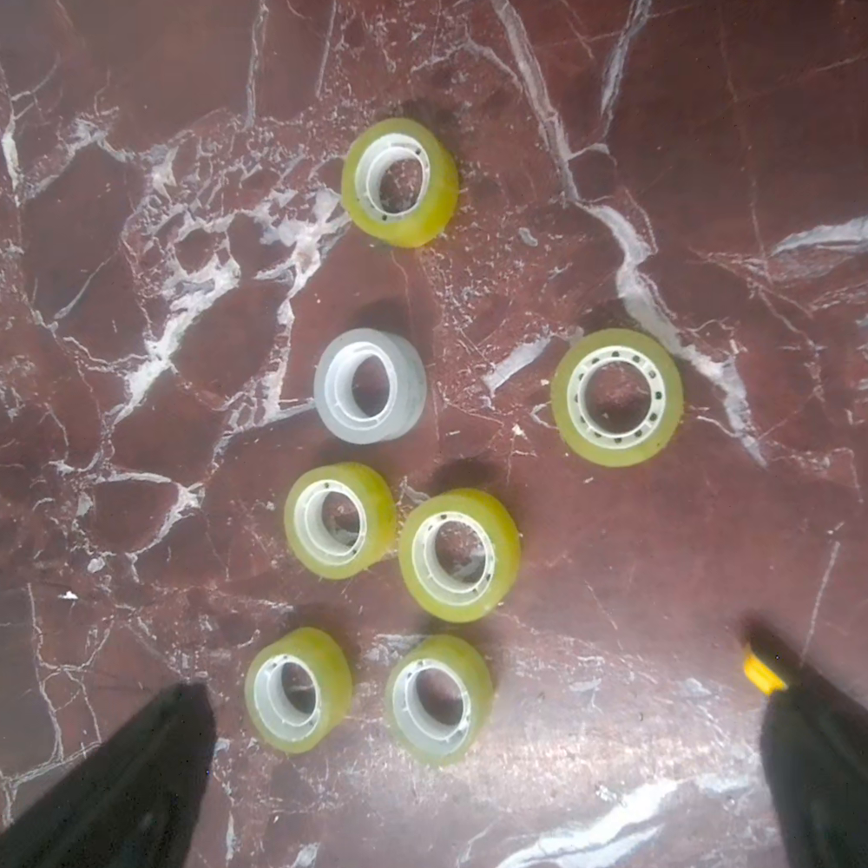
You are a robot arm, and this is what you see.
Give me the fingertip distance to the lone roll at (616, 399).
Measured from the fingertips, the lone roll at (616, 399) is 15.6 cm away.
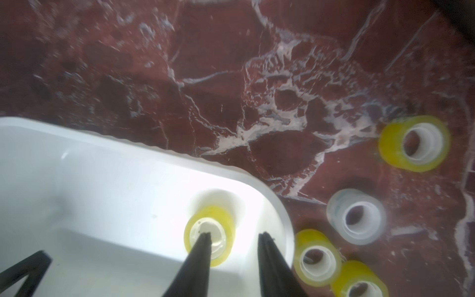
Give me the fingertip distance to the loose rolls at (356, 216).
Measured from the fingertips, the loose rolls at (356, 216) is 15.5 cm away.
